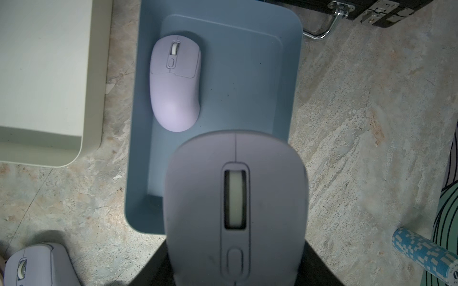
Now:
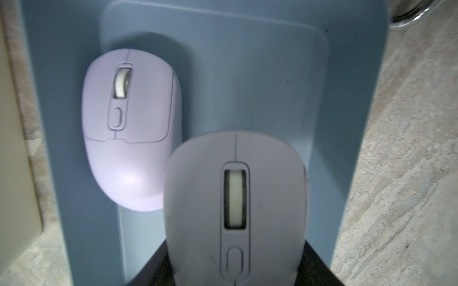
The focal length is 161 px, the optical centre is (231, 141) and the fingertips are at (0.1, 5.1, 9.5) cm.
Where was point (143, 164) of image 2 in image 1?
[179, 93]
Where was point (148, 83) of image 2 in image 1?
[187, 50]
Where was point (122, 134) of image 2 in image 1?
[173, 70]
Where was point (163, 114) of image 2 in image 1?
[193, 65]
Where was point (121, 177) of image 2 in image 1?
[165, 100]
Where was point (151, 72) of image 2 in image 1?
[188, 46]
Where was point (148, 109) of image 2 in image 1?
[187, 61]
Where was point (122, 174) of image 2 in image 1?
[166, 97]
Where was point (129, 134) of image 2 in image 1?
[177, 71]
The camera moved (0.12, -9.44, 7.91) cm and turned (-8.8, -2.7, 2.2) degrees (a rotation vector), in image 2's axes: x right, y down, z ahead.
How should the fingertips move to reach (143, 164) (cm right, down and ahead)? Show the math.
In image 1: (179, 93)
Lens distortion: small, but non-square pixels can throw off triangulation
Estimated depth ~ 10.1 cm
Right of the camera ~ -5.6 cm
Down from the camera ~ 1.3 cm
From the fingertips = (right, down, depth) - fingertips = (-5.6, 1.3, 10.1) - (0.1, 5.1, 9.5) = (-5.7, -3.8, 0.6) cm
Would the fingertips close on that exact spot? no
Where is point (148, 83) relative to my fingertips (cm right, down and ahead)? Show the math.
In image 1: (187, 50)
Lens distortion: small, but non-square pixels can throw off triangulation
Estimated depth ~ 9.3 cm
Right of the camera ~ -4.8 cm
Down from the camera ~ -3.2 cm
From the fingertips = (right, down, depth) - fingertips = (-4.8, -3.2, 9.3) - (0.1, 5.1, 9.5) = (-4.9, -8.3, -0.2) cm
Would the fingertips close on that exact spot? no
